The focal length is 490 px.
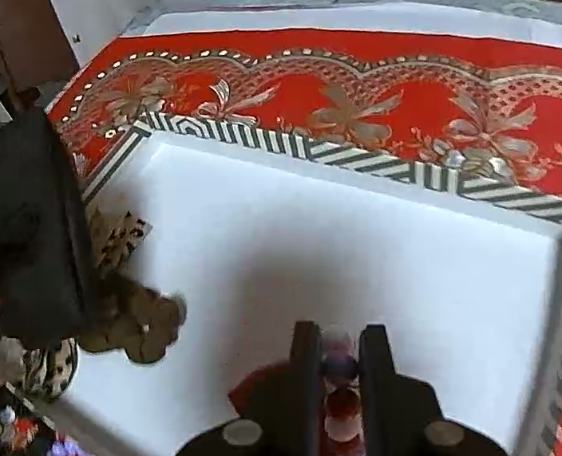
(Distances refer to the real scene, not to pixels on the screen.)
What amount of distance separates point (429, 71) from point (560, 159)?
0.141 meters

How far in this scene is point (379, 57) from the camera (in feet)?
1.356

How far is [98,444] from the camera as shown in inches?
9.96

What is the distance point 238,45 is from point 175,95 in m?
0.088

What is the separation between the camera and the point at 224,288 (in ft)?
0.988

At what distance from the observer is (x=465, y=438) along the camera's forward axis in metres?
0.076

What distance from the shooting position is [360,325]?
265 millimetres

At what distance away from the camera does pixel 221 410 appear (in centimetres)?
25.4

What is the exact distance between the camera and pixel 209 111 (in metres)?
0.418

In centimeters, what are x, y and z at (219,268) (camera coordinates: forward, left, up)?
(31.1, 4.0, -2.6)

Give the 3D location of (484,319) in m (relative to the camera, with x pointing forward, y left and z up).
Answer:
(0.248, -0.111, -0.051)

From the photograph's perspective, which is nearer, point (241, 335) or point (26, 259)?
point (26, 259)

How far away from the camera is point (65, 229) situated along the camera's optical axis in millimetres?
217

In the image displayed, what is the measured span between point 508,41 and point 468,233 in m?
0.229

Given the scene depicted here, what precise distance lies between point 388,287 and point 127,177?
0.222 meters

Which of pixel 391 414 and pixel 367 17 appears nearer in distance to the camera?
pixel 391 414

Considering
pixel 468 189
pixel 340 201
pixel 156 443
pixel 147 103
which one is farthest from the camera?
pixel 147 103

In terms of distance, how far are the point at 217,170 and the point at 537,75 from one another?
277 mm

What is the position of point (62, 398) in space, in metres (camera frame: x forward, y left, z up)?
(0.279, 0.142, -0.109)

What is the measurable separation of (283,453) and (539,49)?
1.397 feet

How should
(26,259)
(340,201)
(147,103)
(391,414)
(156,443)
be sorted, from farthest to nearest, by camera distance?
1. (147,103)
2. (340,201)
3. (156,443)
4. (26,259)
5. (391,414)

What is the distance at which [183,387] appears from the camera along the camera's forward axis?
0.268m

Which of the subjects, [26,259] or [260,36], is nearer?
[26,259]
